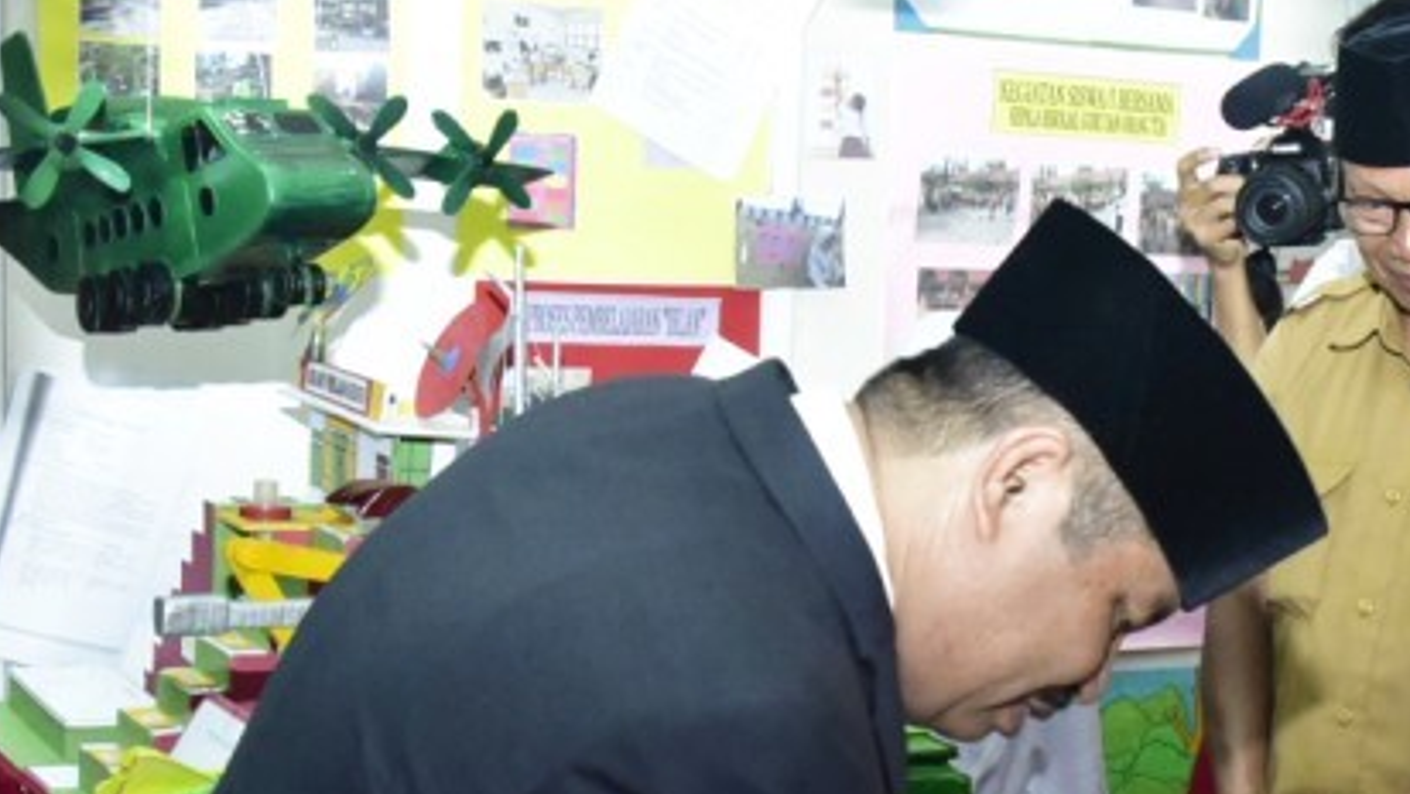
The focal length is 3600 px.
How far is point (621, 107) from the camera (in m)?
3.62
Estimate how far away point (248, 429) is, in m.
3.47
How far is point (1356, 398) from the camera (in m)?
3.27
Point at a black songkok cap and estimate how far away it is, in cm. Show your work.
Location: (1151, 402)
Endpoints: (1021, 237), (1281, 559)
Size in pixels = √((1281 − 1021)² + (559 − 237)²) = 414 px
Physical size ≈ 21.6 cm
Distance = focal length × physical size ÷ size in pixels = 3600 × 21.6 ÷ 414 = 187.8 cm
